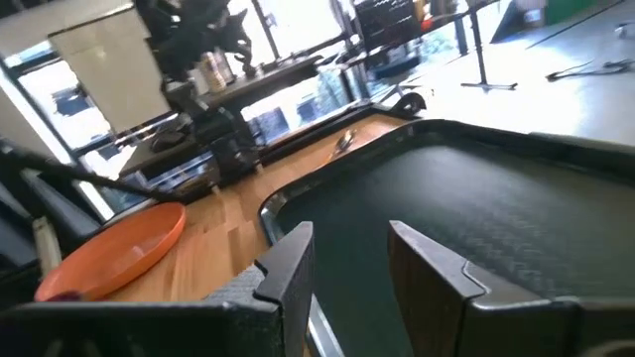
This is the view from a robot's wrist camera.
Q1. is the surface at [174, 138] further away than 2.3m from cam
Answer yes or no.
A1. no

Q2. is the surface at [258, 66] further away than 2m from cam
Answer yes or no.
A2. no

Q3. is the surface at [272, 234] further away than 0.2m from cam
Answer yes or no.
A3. yes

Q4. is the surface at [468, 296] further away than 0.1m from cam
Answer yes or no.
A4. no

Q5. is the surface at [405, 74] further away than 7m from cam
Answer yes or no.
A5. no

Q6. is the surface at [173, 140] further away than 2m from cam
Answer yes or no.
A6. no

